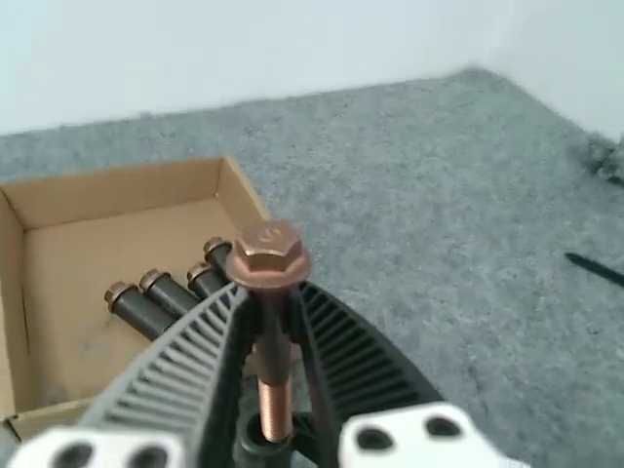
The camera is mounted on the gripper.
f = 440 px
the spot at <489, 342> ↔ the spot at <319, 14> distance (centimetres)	33
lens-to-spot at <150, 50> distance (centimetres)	37
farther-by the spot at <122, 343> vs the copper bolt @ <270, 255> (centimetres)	14
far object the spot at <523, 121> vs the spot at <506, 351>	spot at <523, 121>
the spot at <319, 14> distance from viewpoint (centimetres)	43
